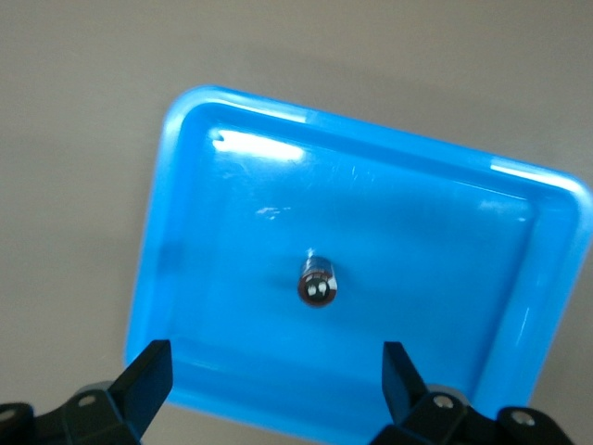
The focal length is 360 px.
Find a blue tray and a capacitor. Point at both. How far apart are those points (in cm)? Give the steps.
Blue tray: at (185, 121), depth ≈ 27.0 cm
Capacitor: at (317, 282), depth ≈ 27.1 cm
Offset in the image plane ≈ 15.6 cm
Depth offset = 27.1 − 27.0 = 0.1 cm
Straight-line distance = √(offset in the image plane² + depth offset²) = √(15.6² + 0.1²) = 15.6 cm
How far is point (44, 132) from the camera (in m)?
0.303
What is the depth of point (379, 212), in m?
0.302
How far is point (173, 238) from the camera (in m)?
0.301
